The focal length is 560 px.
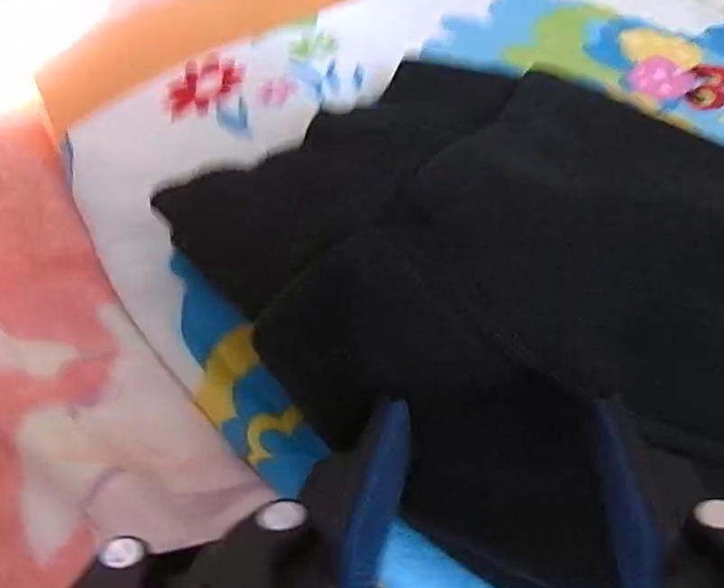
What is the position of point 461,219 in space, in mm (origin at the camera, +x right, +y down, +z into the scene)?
(28, -21, 154)

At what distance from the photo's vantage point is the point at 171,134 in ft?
0.800

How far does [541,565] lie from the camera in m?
0.113

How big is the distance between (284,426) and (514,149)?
4.48 inches

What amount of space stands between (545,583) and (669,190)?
0.430 feet

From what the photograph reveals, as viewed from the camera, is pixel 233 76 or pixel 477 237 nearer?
pixel 477 237

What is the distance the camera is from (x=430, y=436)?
0.132 metres

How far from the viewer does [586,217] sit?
0.156m

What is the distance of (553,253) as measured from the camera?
14.9 cm

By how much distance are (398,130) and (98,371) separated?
0.135 m

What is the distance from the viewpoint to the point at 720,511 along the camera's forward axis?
0.211 ft

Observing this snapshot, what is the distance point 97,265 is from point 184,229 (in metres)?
0.059

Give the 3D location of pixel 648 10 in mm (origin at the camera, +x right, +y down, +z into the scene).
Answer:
(228, -241, 378)

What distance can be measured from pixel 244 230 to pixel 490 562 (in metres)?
0.115

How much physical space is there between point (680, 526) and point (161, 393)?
15.4 cm

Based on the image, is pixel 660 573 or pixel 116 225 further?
pixel 116 225

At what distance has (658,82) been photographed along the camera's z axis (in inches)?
11.67

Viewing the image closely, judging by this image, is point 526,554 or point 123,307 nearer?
point 526,554

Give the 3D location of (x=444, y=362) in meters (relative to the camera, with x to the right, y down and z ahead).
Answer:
(0.020, 0.017, 0.134)

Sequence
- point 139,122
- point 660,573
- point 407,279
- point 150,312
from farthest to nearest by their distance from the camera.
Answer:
point 139,122, point 150,312, point 407,279, point 660,573

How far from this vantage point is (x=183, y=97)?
0.259 meters

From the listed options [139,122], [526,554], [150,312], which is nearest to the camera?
[526,554]

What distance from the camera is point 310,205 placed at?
16.5 centimetres
